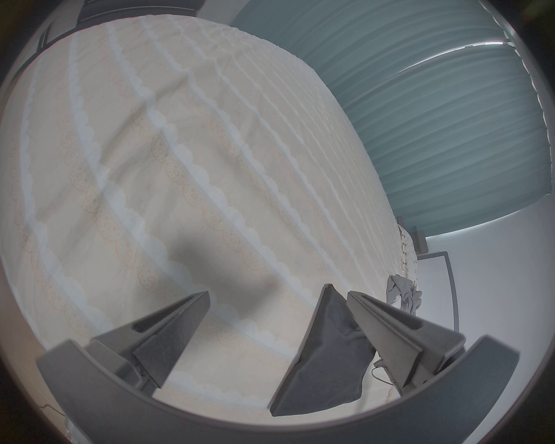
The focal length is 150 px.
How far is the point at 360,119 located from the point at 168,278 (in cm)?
160.1

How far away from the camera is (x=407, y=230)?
1434 millimetres

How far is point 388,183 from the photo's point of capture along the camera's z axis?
1269 millimetres

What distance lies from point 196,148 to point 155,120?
0.192ft

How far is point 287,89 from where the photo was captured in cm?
33.1

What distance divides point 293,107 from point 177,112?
29.2cm

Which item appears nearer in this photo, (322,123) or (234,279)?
(234,279)

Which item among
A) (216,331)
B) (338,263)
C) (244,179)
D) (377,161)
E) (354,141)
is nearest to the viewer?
(216,331)

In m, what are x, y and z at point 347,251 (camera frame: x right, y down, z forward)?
(0.154, 0.064, 0.305)

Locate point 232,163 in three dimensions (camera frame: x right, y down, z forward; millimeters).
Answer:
(-52, -70, 168)

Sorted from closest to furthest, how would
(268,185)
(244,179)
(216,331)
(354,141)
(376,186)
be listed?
(216,331)
(244,179)
(268,185)
(354,141)
(376,186)

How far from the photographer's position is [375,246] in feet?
1.53

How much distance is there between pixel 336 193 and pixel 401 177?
140.2 cm

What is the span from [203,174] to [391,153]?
1590 millimetres

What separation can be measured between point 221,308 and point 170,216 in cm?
9.4

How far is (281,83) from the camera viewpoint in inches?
12.63

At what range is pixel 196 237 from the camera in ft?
0.41

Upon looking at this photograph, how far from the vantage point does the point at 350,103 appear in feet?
3.36

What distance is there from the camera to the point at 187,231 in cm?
12.1

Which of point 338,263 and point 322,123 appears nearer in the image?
point 338,263

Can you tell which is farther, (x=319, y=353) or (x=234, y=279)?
(x=319, y=353)

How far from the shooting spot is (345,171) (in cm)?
42.7

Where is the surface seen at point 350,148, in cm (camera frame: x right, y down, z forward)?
(32.8, -32.7, 58.3)
